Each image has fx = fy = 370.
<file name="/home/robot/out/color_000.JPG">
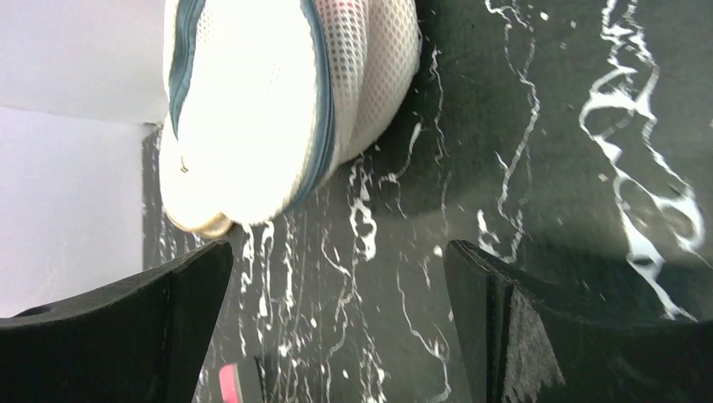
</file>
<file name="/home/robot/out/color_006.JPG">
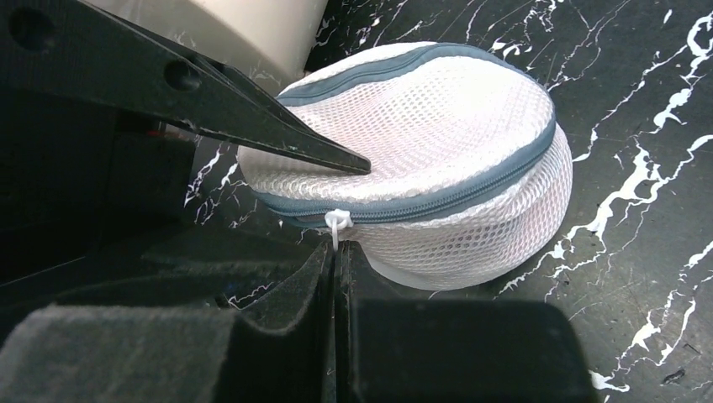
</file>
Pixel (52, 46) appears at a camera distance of 3.0 in.
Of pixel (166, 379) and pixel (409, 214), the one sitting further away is pixel (409, 214).
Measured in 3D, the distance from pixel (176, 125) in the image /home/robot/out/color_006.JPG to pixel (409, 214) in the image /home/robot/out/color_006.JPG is 3.3 in.
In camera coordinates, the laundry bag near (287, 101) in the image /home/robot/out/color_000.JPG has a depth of 6.8 in.
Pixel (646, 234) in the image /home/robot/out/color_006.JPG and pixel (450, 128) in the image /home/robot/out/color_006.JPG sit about 6.5 in from each other.
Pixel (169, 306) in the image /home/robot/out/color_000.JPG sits 3.8 in from the camera.
